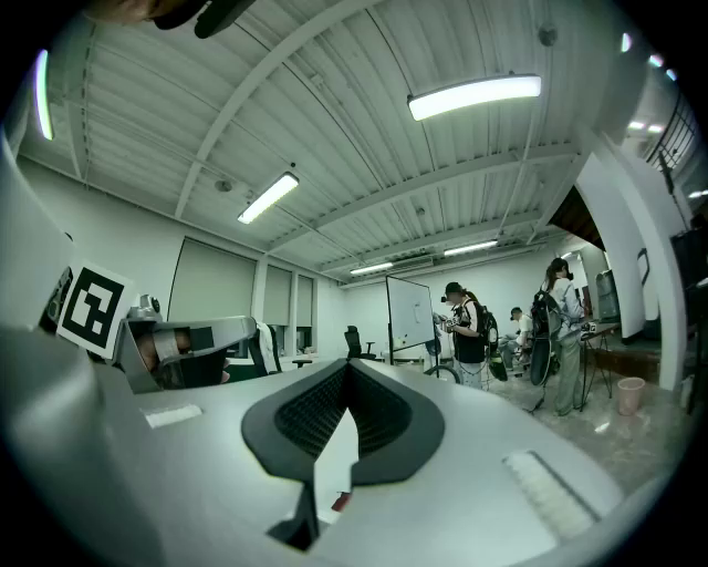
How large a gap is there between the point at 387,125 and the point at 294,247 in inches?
113.05

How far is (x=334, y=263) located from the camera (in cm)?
434.2

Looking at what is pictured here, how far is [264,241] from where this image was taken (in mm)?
3191

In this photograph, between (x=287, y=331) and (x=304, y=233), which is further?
(x=287, y=331)

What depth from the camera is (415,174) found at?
1817 mm

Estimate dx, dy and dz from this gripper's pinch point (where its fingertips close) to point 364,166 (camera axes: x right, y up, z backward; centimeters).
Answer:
(15.0, 135.1, -161.2)

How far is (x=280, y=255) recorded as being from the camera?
3.575m

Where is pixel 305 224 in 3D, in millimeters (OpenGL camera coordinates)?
(-713, 844, -2460)

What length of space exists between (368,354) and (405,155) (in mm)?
3638

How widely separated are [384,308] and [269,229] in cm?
345.7

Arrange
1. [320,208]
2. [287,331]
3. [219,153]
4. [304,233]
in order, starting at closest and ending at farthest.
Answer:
[219,153] < [320,208] < [304,233] < [287,331]

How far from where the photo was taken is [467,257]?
3.775m

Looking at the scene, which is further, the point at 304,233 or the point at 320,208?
the point at 304,233

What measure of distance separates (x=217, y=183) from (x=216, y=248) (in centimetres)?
198.8

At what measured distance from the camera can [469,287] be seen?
3.754 meters

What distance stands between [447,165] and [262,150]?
6.893ft

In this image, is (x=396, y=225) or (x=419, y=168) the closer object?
(x=419, y=168)

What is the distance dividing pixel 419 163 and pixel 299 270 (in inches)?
139.75

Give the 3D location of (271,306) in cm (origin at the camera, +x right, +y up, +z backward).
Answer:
(-181.1, -61.3, -352.2)

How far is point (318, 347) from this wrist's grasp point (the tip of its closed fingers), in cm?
454.3

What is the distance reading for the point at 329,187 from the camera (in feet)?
6.576

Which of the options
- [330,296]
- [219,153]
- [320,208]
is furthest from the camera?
[330,296]

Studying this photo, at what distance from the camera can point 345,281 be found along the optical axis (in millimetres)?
5077

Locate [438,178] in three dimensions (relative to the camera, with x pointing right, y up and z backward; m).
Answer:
(1.024, 1.186, -1.677)

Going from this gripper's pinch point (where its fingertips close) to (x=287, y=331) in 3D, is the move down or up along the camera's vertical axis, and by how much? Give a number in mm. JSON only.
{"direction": "down", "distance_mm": 1206}

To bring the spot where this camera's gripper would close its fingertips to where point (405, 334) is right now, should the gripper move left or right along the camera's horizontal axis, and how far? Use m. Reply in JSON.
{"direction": "right", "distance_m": 0.641}

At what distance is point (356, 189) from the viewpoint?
2.076 m
